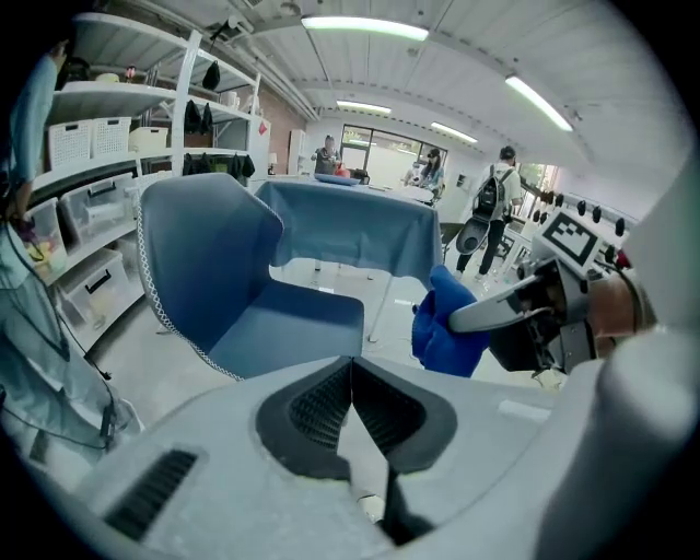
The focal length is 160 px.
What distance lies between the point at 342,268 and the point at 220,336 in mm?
1312

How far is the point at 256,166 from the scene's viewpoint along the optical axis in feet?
5.642

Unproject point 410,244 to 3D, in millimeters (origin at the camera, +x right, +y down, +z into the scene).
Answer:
(225, -123, 587)

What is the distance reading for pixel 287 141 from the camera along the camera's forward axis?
127.20 inches

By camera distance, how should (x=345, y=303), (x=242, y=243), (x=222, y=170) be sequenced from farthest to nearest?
(x=222, y=170) > (x=345, y=303) > (x=242, y=243)

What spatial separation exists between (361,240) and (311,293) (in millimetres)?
275

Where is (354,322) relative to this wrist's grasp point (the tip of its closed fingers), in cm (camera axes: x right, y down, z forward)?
(0.7, 8.9, 40.4)

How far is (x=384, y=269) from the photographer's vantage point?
681mm

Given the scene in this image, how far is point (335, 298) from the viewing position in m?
0.594

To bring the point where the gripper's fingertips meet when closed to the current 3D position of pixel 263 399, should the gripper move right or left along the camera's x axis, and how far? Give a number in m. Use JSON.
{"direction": "left", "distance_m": 0.045}

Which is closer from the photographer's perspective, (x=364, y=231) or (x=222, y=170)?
(x=364, y=231)

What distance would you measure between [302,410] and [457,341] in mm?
160

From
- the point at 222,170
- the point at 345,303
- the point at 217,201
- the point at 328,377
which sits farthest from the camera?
the point at 222,170

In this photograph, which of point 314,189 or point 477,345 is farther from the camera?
point 314,189

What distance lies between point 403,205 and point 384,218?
0.077m

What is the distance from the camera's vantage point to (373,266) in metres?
0.679

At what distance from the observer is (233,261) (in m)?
0.393

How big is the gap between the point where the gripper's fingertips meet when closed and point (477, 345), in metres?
0.135

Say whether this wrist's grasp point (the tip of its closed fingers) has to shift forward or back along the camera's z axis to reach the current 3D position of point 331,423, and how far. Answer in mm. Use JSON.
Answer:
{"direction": "back", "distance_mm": 29}

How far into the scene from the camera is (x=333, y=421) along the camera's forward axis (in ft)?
0.268

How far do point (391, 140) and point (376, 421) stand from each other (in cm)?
606.7

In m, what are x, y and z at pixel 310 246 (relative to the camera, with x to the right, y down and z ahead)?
(-0.163, -0.126, 0.652)

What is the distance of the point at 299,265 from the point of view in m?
1.524

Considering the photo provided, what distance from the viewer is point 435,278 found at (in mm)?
180

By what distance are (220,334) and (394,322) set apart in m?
1.006

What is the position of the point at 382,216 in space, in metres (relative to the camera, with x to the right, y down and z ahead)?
(0.109, -0.210, 0.537)

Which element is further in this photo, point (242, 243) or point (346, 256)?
point (346, 256)
